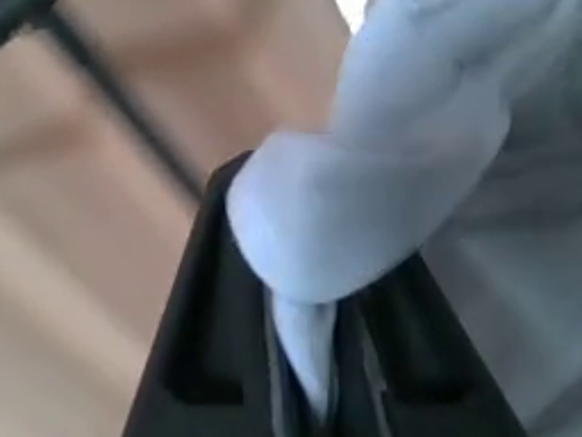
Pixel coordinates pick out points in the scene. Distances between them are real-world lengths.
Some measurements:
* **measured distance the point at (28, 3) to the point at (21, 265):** 19 in
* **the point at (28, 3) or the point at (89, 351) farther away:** The point at (89, 351)
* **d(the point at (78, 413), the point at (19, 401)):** 3 in
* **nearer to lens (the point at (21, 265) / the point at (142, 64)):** The point at (142, 64)
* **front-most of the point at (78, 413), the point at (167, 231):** The point at (167, 231)
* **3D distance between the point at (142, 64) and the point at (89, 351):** 16 in
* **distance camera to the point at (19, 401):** 37 in
